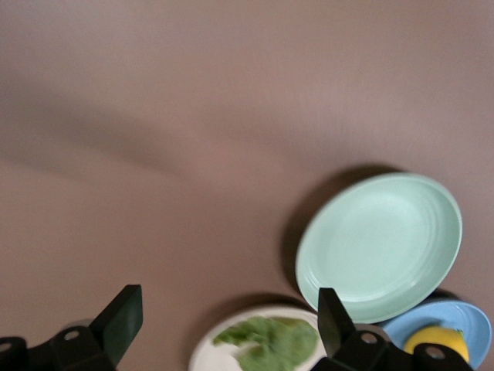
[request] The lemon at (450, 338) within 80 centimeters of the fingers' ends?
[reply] Yes
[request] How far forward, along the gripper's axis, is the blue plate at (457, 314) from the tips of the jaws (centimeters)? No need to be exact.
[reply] Something like 24 centimeters.
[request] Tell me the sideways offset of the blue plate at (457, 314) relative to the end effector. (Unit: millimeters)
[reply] Around 301 millimeters right.
